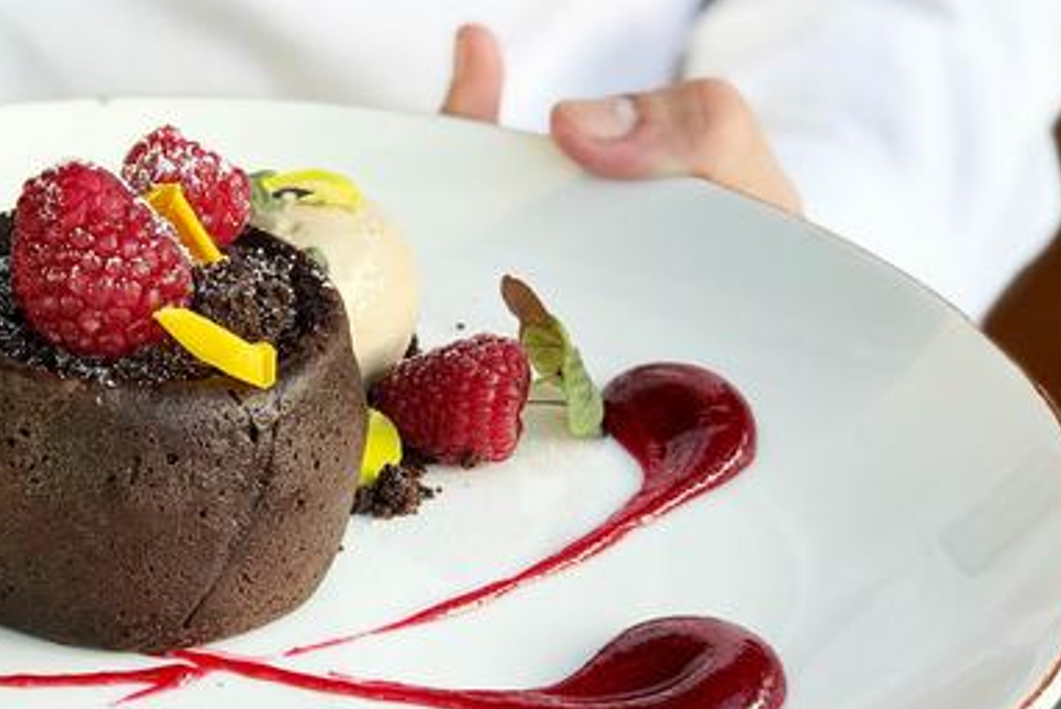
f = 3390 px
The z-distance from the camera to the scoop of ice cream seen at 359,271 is 53.6 centimetres.
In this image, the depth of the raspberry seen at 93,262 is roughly 46.6 centimetres.
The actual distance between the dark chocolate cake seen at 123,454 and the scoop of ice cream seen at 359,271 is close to 7.8 centimetres.
